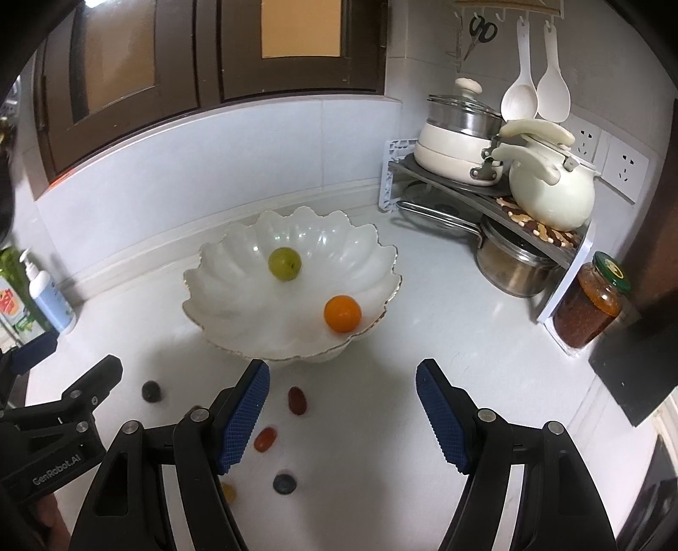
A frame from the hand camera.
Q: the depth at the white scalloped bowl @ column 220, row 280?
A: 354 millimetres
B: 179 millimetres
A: A
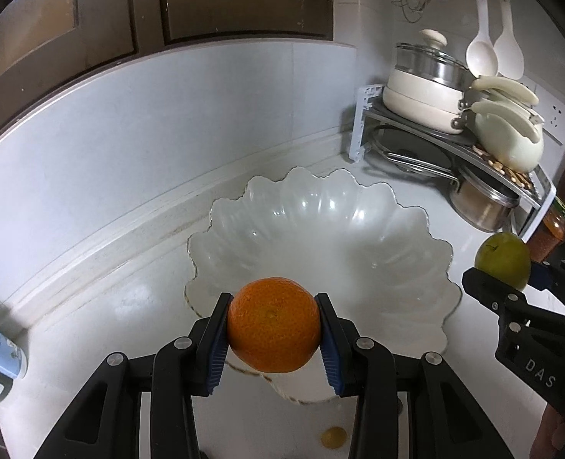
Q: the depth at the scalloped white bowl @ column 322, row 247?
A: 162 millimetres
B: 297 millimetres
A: B
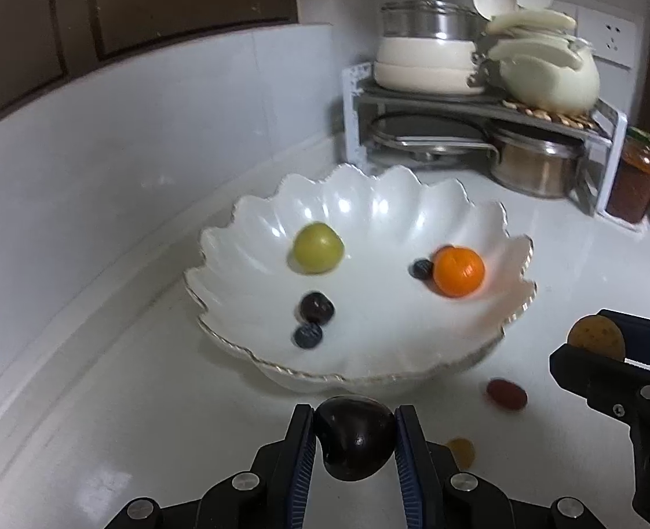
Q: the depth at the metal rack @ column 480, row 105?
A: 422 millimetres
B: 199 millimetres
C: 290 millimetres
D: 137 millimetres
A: A
